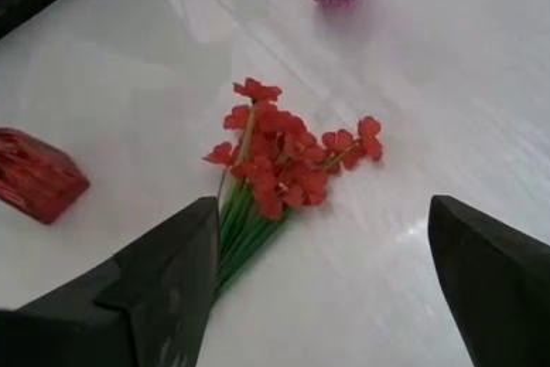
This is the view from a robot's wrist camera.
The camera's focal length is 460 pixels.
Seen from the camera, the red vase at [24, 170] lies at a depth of thirty-six centimetres.
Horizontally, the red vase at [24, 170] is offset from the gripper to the left.
